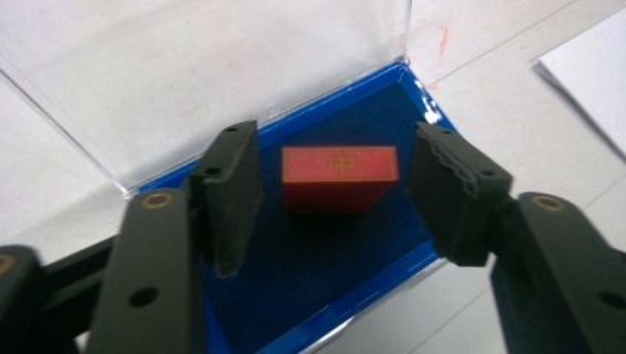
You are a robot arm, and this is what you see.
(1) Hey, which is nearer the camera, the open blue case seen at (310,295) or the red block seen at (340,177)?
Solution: the red block
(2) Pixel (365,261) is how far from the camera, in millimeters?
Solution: 123 mm
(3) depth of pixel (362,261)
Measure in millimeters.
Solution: 123 mm
